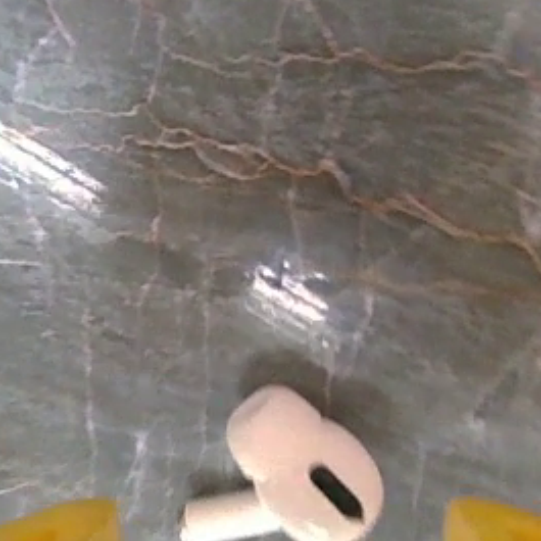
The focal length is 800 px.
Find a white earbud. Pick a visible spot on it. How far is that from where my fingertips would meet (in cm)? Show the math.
Where the fingertips would meet: pixel (283, 536), depth: about 9.3 cm
White earbud: pixel (319, 493), depth: about 10.3 cm
Ahead = object depth - fingertip depth = 10.3 - 9.3 = 1.0 cm
Right of the fingertips: about 0.5 cm
Down from the fingertips: about -0.2 cm
Total distance = sqrt(ahead^2 + right^2 + down^2) = sqrt(1.0^2 + 0.5^2 + (-0.2)^2) = 1.1 cm
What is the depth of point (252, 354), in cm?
10.8
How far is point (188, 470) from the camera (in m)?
0.119
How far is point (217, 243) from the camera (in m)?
0.101
